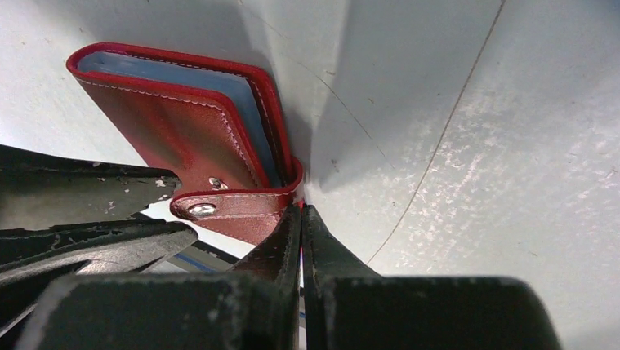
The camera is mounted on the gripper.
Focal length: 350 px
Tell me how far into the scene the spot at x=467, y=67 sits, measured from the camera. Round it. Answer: Approximately 0.08 metres
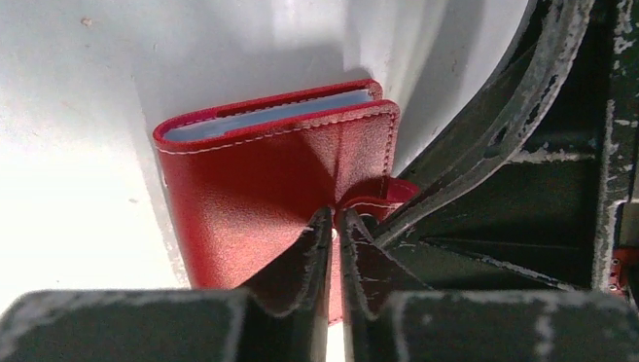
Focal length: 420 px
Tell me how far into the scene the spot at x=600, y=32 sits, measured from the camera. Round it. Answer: Approximately 0.08 metres
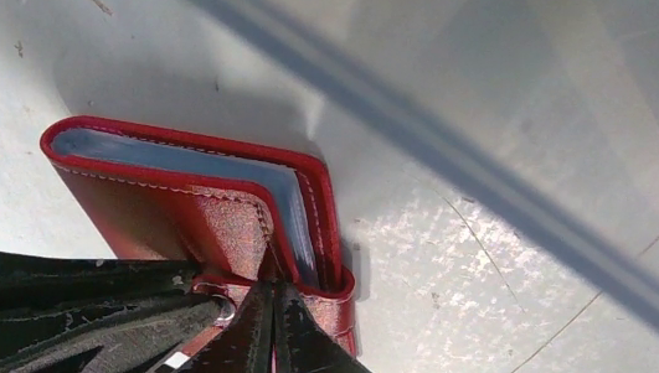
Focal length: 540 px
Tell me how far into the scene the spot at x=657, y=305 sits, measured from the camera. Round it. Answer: Approximately 0.12 metres
